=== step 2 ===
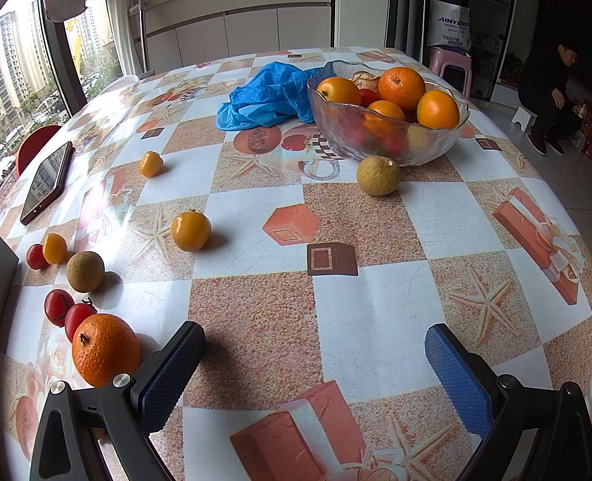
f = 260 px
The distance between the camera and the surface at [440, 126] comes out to 0.16 m.
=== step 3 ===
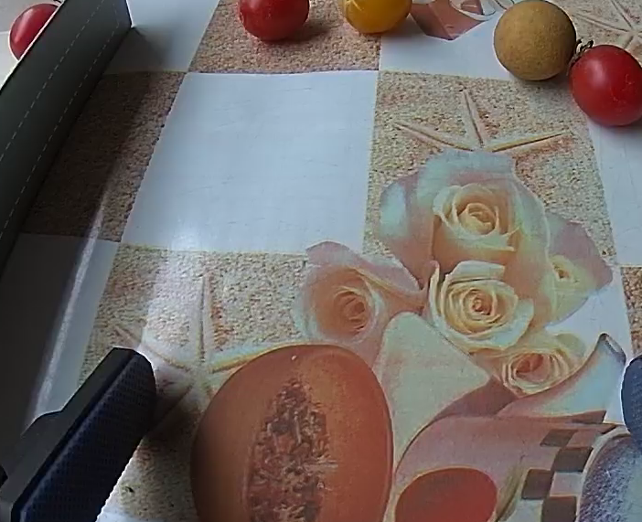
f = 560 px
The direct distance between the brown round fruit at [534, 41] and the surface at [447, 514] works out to 0.12 m.
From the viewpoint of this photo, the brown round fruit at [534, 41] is 0.14 m away.
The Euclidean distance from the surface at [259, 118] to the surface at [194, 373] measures 0.08 m.
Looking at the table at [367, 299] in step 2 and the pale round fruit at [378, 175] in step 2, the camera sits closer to the table.
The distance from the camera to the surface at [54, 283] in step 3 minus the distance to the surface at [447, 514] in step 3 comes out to 0.03 m.
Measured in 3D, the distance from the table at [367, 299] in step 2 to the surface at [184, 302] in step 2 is 0.09 m.
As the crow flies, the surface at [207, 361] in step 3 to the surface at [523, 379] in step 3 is 0.07 m.
